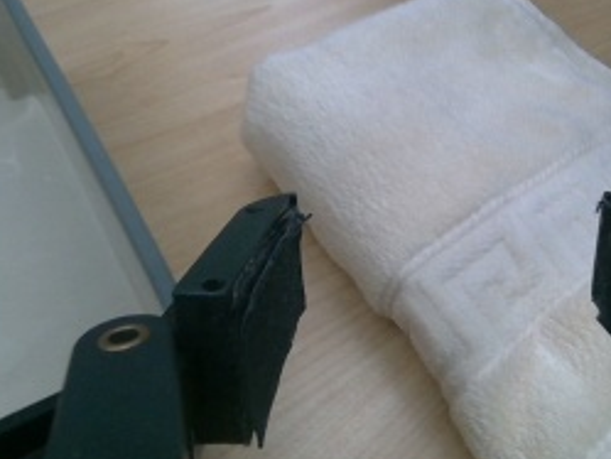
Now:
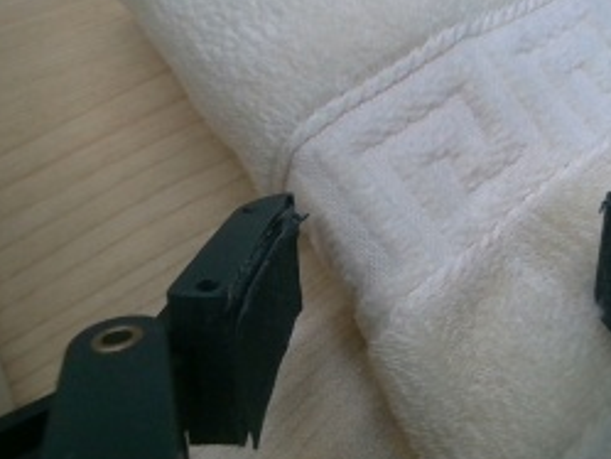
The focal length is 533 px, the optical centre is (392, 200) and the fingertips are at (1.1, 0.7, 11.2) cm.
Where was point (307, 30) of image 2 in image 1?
[408, 204]
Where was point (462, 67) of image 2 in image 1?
[502, 224]
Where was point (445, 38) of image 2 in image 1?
[491, 205]
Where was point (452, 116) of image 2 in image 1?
[497, 257]
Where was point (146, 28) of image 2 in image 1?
[285, 187]
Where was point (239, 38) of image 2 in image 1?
[363, 207]
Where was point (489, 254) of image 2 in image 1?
[525, 345]
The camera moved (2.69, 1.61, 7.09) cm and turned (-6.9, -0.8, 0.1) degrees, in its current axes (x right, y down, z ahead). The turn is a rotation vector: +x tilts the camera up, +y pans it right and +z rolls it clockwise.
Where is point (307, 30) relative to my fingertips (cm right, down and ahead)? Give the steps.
In image 1: (408, 204)
Lens distortion: small
Without the rotation = (408, 204) rotated by (6.9, 0.8, -0.1) degrees = (416, 140)
Disparity in y = 140 - 30 = 110 px
Pixels from centre = 140 - 200 = -60 px
Depth = (focal length · move down - pixels from centre · move ahead) / disparity = (533 · 1.61 - (-60) · 7.09) / 110 = (858.13 - (-425.4)) / 110 = 1283.53 / 110 = 11.7 cm
Right of the camera = (x - centre x) · depth / focal length = (307 - 392) · 11.7 / 533 = -1.9 cm
Down from the camera = (y - centre y) · depth / focal length = (30 - 200) · 11.7 / 533 = -3.7 cm
From the fingertips = (right, down, depth) - fingertips = (-1.9, -3.7, 11.7) - (1.1, 0.7, 11.2) = (-3.0, -4.4, 0.5) cm
Between the fingers? no
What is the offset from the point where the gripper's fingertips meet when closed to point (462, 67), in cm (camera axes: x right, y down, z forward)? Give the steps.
In image 1: (502, 224)
Lens distortion: small
Without the rotation = (502, 224) rotated by (6.9, 0.8, -0.1) degrees = (510, 159)
Disparity in y = 159 - 67 = 92 px
Pixels from centre = 159 - 200 = -41 px
Depth = (focal length · move down - pixels from centre · move ahead) / disparity = (533 · 1.61 - (-41) · 7.09) / 92 = (858.13 - (-290.69)) / 92 = 1148.82 / 92 = 12.5 cm
Right of the camera = (x - centre x) · depth / focal length = (462 - 392) · 12.5 / 533 = 1.6 cm
Down from the camera = (y - centre y) · depth / focal length = (67 - 200) · 12.5 / 533 = -3.1 cm
From the fingertips = (right, down, depth) - fingertips = (1.6, -3.1, 12.5) - (1.1, 0.7, 11.2) = (0.5, -3.8, 1.3) cm
Between the fingers? no
